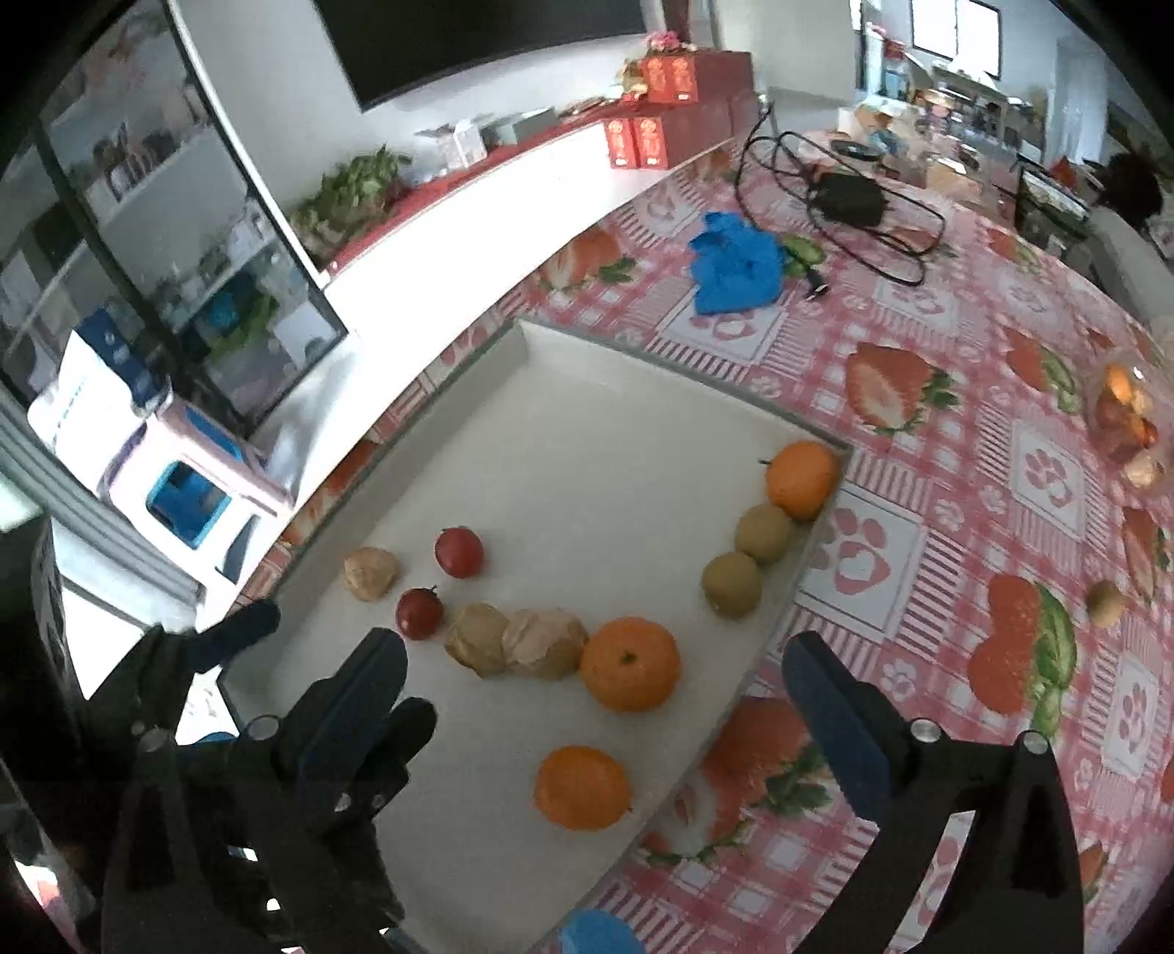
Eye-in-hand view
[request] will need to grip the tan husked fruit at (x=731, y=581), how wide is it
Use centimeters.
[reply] Around 2.4 cm across.
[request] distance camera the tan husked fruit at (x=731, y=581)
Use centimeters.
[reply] About 17.2 cm.
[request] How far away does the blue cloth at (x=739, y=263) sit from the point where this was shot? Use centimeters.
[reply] Somewhere near 29.6 cm.
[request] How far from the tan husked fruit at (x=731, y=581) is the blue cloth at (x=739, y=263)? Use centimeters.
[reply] 25.2 cm
